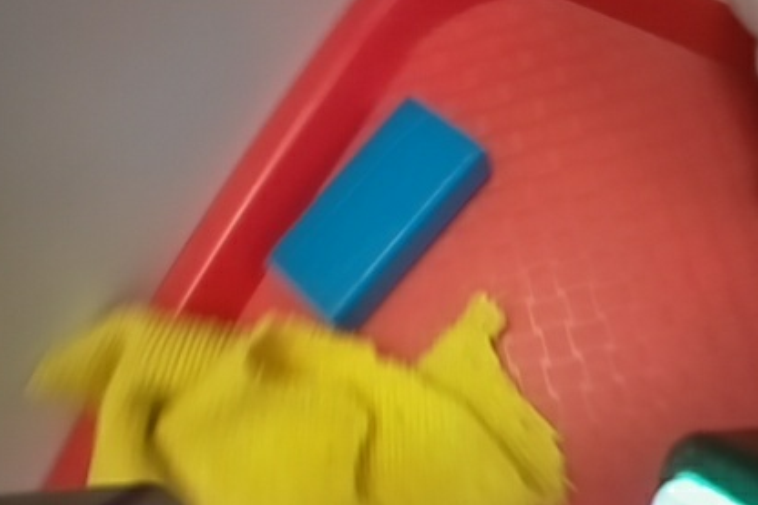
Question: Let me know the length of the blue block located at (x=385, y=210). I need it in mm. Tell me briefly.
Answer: Somewhere around 63 millimetres.

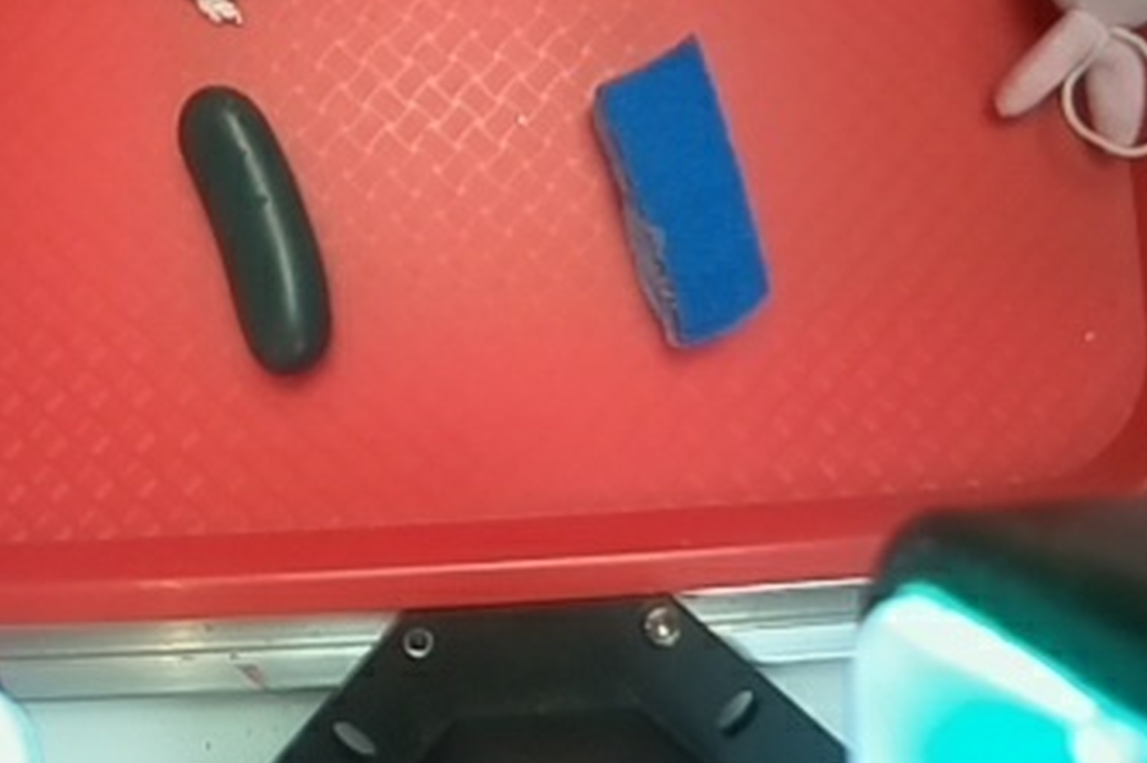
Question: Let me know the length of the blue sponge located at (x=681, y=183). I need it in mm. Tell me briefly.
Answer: Somewhere around 70 millimetres.

